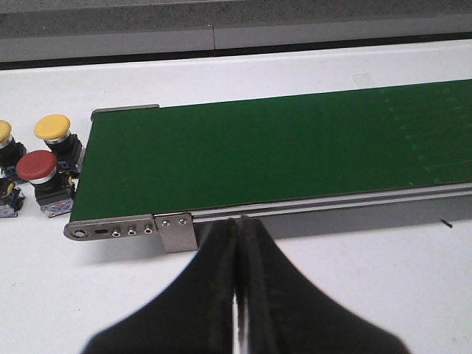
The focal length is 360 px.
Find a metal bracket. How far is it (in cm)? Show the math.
Location: (175, 231)
Opposite edges: (161, 235), (193, 229)
Size in the image = √((193 - 161)² + (235 - 229)²) = 33 px
Real size ≈ 3.3 cm
Depth = focal length × real size / size in the image = 360 × 3.3 / 33 = 36.0 cm
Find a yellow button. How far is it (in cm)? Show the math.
Location: (53, 127)
Opposite edges: (35, 127), (69, 127)
Size in the image = 69 - 35 = 34 px
Real size ≈ 3.7 cm
Depth = focal length × real size / size in the image = 360 × 3.7 / 34 = 39.2 cm
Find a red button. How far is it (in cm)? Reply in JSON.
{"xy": [37, 165], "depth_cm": 36.6}
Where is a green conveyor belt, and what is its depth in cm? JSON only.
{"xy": [212, 155], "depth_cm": 37.8}
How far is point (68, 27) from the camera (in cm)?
56.0
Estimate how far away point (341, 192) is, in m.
0.342
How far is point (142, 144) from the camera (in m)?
0.391
